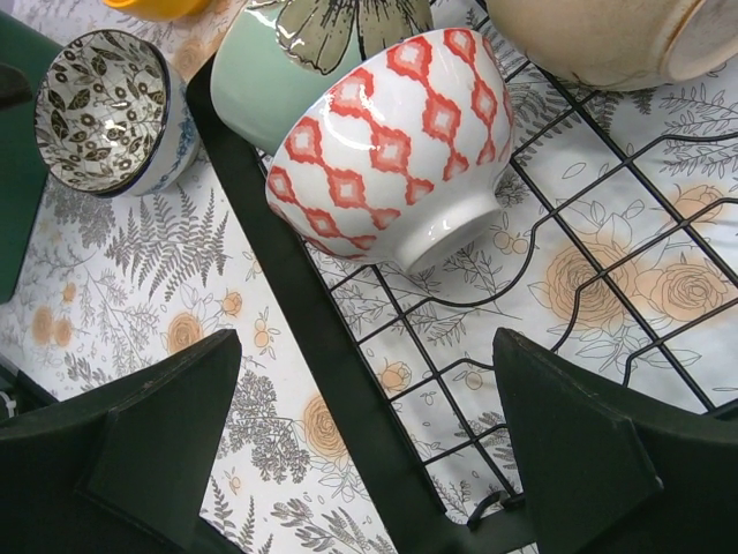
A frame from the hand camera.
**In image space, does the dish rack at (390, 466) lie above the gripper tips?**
No.

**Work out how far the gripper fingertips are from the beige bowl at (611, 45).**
Estimated at 12.8 cm.

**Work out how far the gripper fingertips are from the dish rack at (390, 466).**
Estimated at 9.4 cm.

